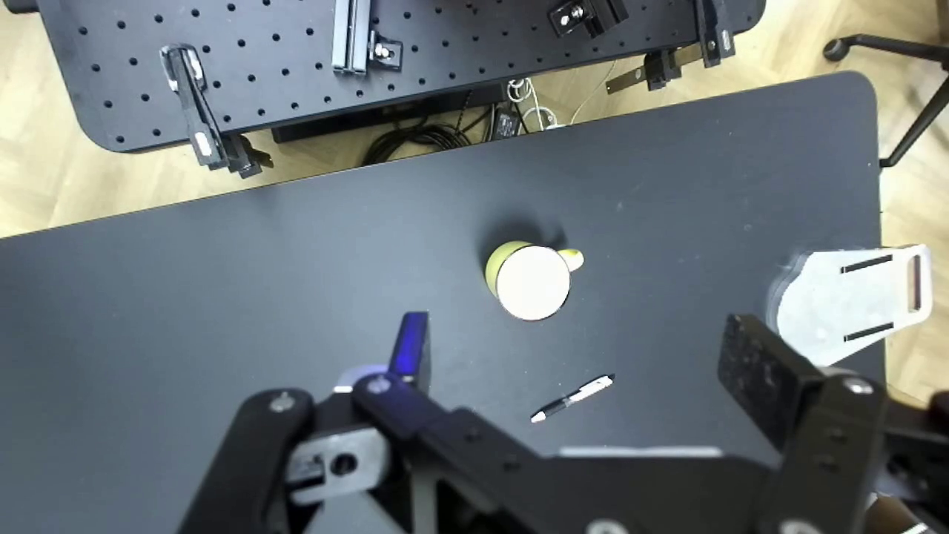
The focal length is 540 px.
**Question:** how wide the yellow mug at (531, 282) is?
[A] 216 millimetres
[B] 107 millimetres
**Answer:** [B]

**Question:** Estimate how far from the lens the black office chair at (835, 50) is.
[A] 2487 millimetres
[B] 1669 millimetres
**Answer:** [B]

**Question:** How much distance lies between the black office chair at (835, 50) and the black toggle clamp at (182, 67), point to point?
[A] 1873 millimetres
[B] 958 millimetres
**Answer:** [A]

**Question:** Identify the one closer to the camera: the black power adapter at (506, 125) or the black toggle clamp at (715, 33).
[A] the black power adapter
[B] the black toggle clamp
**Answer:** [B]

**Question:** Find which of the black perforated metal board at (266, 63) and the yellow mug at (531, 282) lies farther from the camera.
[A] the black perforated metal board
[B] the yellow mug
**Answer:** [B]

